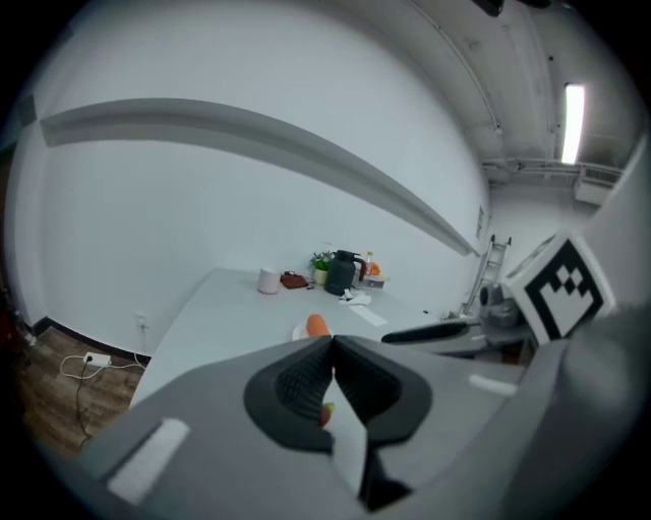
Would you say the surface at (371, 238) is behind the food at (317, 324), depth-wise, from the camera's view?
yes
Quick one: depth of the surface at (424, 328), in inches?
roughly 6.0 in
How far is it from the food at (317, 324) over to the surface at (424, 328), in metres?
roughly 0.274 m
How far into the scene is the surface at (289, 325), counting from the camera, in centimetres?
roughly 41.3 cm
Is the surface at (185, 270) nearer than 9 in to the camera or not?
no
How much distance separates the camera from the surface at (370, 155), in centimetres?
roughly 74.5 cm
